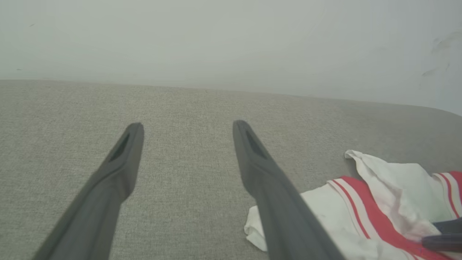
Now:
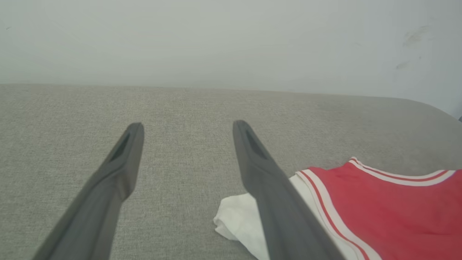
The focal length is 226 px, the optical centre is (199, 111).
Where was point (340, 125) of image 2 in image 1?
[369, 133]
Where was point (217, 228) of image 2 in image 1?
[248, 237]
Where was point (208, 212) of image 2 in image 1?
[237, 219]
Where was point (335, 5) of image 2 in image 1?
[361, 8]
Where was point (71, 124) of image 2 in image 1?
[93, 122]
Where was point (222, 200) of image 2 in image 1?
[251, 207]
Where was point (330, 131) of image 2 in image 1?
[360, 139]
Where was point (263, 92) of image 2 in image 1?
[286, 96]
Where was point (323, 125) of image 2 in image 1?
[351, 132]
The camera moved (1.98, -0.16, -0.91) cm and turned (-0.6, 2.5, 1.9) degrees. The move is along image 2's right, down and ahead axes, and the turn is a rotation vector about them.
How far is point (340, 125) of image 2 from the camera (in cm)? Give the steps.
Match in image 1: (369, 133)
Lens distortion: too large to triangulate
Estimated depth ~ 36.7 cm
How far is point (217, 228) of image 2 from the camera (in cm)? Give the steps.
Match in image 1: (248, 237)
Lens distortion: small
With the camera's turn undone = (248, 237) rotated by (0.6, -2.5, -1.9) degrees = (242, 231)
Parallax in x = 242 - 217 = 25 px
Pixels from centre = 242 - 199 = 43 px
Depth = (focal length * move right - pixels from centre * move ahead) / parallax = (226 * 1.98 - 43 * (-0.91)) / 25 = (447.48 - (-39.13)) / 25 = 486.61 / 25 = 19.5 cm
